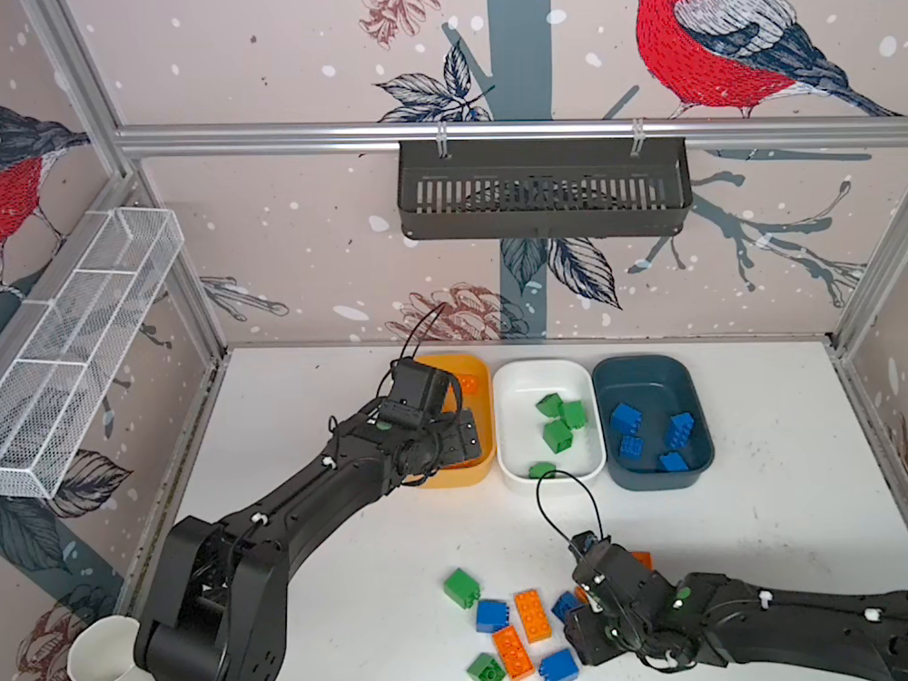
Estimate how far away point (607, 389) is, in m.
1.141
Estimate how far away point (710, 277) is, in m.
1.188
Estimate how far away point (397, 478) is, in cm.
66.3
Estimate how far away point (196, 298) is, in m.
1.177
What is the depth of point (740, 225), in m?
1.104
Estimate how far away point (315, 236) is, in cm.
110.9
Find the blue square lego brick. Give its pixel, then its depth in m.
(626, 419), 1.087 m
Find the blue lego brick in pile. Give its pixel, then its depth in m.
(488, 610), 0.895 m
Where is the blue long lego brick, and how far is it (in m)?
(680, 426), 1.034 m
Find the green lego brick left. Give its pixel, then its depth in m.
(464, 590), 0.902 m
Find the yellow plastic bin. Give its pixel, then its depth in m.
(478, 365), 1.120 m
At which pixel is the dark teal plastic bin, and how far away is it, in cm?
(657, 436), 108.6 cm
